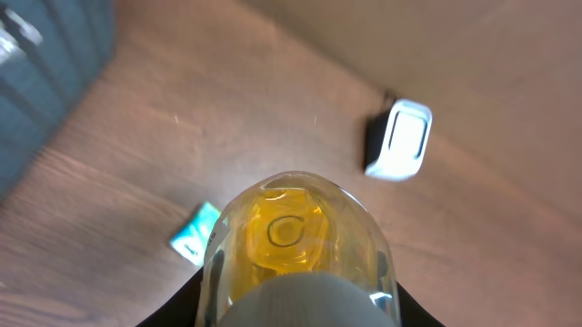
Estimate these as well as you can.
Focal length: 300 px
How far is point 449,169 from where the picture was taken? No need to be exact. 65 centimeters or so.
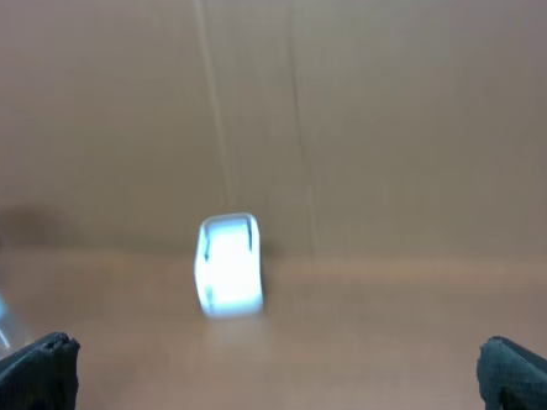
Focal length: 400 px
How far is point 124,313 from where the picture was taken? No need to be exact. 59 centimeters or so.
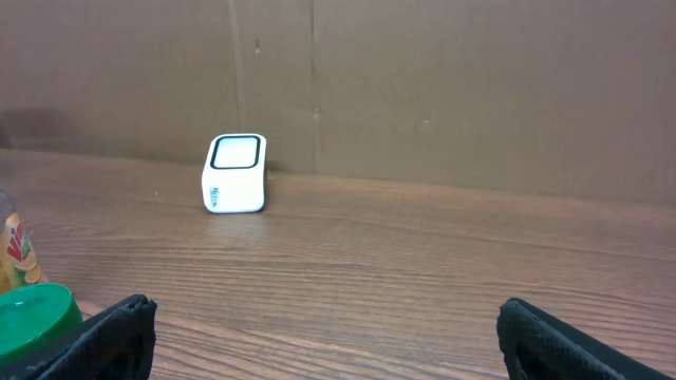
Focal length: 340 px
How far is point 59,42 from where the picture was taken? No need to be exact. 67 centimeters or so.
